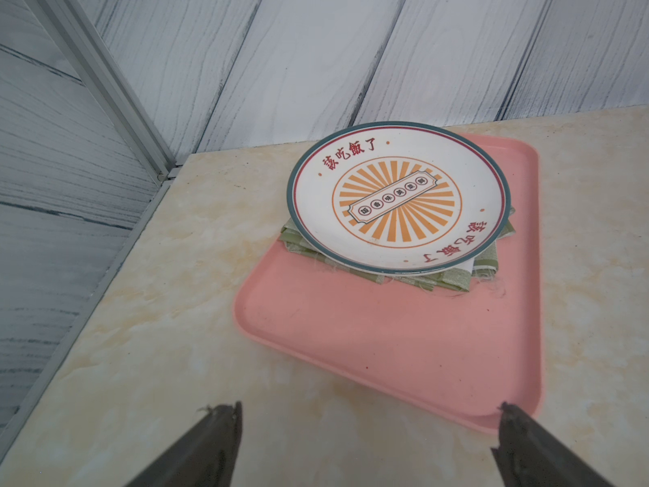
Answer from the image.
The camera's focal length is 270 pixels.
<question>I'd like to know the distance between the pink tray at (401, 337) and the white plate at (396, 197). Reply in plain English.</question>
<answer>A straight line from the pink tray at (401, 337) to the white plate at (396, 197) would be 5 inches long.</answer>
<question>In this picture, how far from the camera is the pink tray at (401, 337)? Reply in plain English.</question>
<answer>As far as I can tell, the pink tray at (401, 337) is 7 inches from the camera.</answer>
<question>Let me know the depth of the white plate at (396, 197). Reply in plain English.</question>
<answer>Seen from the camera, the white plate at (396, 197) lies at a depth of 10 inches.</answer>
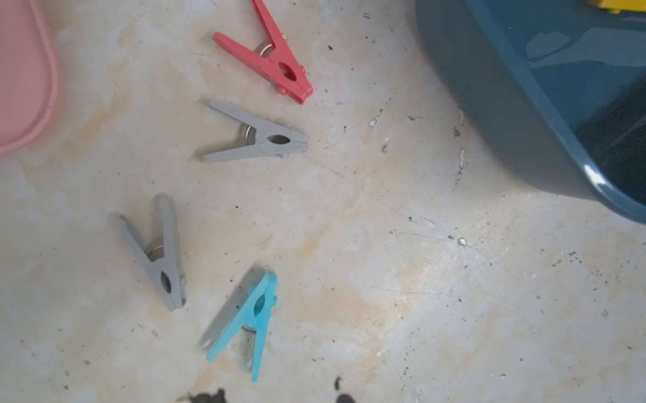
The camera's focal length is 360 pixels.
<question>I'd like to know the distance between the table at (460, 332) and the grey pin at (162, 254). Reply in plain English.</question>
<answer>A straight line from the table at (460, 332) to the grey pin at (162, 254) would be 7 inches long.</answer>
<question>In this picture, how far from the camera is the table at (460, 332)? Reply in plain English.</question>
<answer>As far as I can tell, the table at (460, 332) is 9 inches from the camera.</answer>
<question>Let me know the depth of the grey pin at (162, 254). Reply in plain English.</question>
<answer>Seen from the camera, the grey pin at (162, 254) lies at a depth of 7 inches.</answer>
